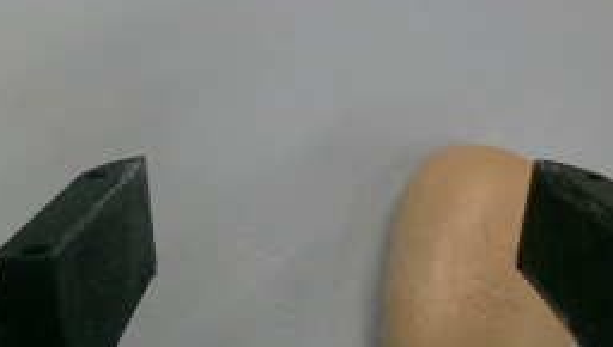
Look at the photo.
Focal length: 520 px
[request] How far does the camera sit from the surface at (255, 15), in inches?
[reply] 8.2 in.
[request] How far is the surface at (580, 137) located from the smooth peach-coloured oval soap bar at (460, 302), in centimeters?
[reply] 9.6 cm.
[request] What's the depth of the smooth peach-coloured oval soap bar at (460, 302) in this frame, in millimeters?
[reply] 149 mm.
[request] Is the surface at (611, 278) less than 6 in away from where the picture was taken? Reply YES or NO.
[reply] YES.
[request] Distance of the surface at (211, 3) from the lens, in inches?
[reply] 8.3 in.
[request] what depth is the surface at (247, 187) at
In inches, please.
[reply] 7.2 in.
